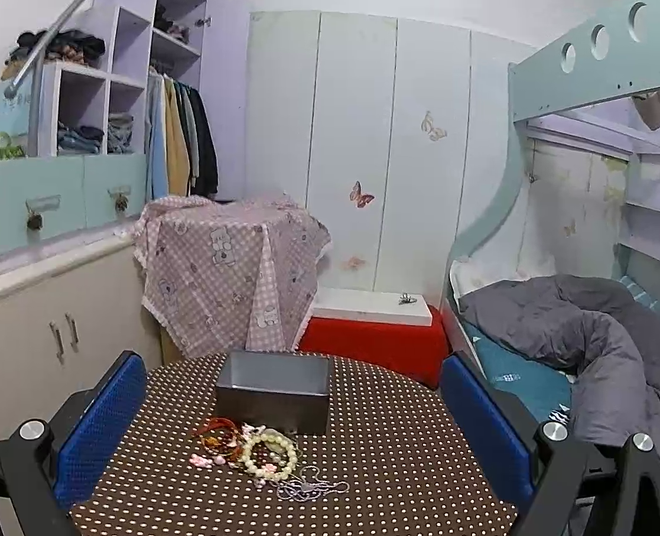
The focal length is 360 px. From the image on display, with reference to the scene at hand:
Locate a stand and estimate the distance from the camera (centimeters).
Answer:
(234, 269), 115.9 centimeters

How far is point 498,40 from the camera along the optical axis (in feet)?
4.913

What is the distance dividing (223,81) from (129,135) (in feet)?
2.075

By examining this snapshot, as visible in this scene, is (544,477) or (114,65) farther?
(114,65)

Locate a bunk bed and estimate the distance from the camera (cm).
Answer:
(543, 91), 120.2 cm

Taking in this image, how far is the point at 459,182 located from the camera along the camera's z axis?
1721 millimetres

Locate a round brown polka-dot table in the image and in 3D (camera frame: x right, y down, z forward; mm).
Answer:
(293,535), at (-27, 256, 280)

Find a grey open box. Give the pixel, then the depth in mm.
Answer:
[273, 390], 415 mm

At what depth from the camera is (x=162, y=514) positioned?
273mm

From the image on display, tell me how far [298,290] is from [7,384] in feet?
3.783

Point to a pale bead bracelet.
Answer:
(272, 452)

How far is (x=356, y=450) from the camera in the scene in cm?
40.9

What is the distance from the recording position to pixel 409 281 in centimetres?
187.8

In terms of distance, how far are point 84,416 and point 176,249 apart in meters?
1.202

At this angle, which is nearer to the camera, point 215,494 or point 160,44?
point 215,494

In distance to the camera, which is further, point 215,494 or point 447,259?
point 447,259

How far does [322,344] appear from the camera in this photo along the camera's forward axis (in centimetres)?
162.5

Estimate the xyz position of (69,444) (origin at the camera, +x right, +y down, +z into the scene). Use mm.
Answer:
(-56, 41, 59)

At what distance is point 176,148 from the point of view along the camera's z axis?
132.6 cm

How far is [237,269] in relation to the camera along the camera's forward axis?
3.800ft

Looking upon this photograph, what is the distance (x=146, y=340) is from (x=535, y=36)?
94.27 inches

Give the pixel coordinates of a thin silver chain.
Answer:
[311,487]

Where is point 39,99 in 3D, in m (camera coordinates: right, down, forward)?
(-0.793, -0.465, 0.691)
